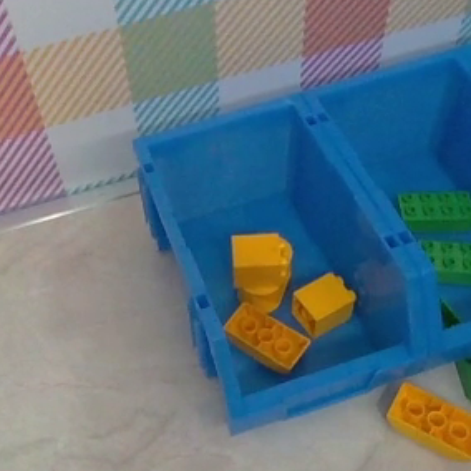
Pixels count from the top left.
Question: Suppose I rotate this shot 90° counterclockwise to make it portrait. Will the yellow brick located at (322, 305) sit higher or lower in the frame than the green two-by-four studded plastic brick located at (463, 264)?
(A) higher
(B) lower
Answer: (B) lower

Question: If the image were rotated 180 degrees, which side of the yellow brick located at (322, 305) would the green two-by-four studded plastic brick located at (463, 264) be on, right or left?
(A) left
(B) right
Answer: (A) left

